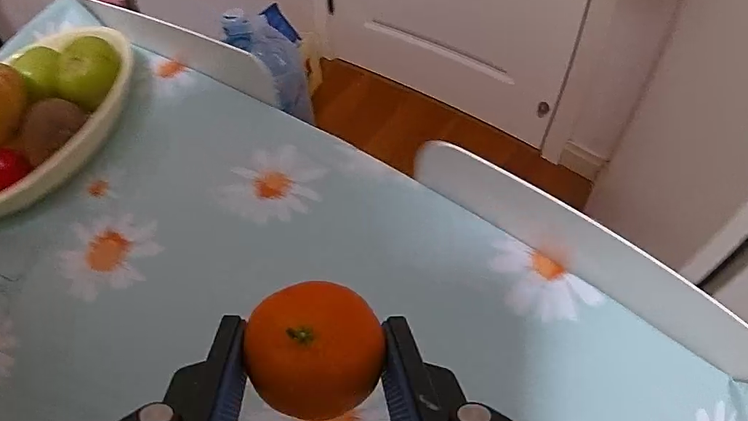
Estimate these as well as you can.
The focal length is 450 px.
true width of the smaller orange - 0.034 metres.
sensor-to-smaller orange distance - 0.097 metres.
